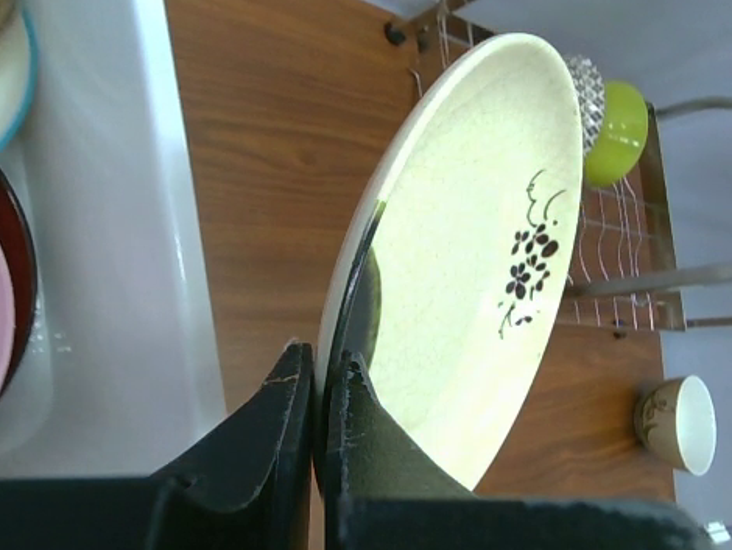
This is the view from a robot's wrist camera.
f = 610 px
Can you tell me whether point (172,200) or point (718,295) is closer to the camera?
point (172,200)
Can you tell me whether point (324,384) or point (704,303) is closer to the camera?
point (324,384)
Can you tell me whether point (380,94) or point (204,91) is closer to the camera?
point (204,91)
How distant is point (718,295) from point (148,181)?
approx. 829 mm
